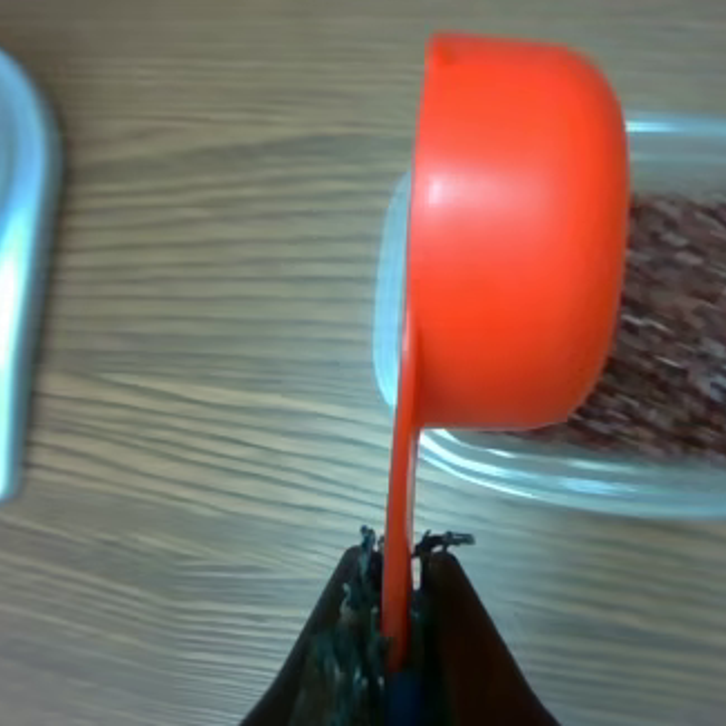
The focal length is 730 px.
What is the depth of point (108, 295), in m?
0.337
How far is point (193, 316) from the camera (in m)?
0.327
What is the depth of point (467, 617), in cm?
7.2
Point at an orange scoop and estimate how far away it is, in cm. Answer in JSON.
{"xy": [521, 144], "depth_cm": 8.9}
